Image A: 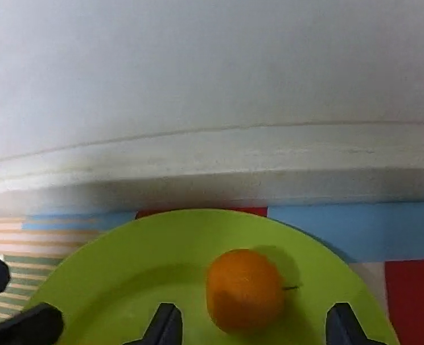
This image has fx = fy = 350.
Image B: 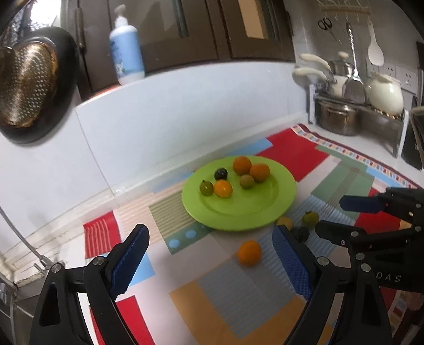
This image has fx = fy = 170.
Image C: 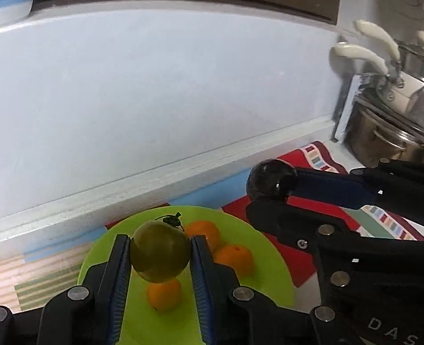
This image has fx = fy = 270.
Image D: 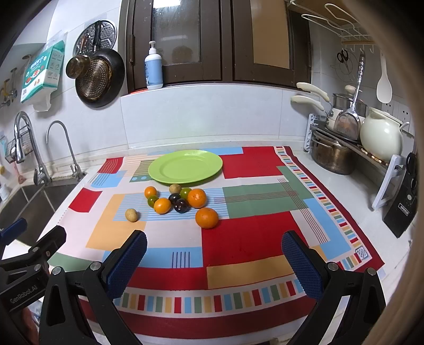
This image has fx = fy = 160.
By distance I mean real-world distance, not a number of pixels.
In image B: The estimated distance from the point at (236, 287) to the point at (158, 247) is 0.138 m.
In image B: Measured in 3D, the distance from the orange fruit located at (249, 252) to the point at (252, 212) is 0.089 m.
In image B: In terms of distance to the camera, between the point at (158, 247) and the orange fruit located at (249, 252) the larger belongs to the point at (158, 247).
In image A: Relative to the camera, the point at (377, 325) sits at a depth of 0.133 m.
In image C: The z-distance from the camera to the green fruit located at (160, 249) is 0.109 m.
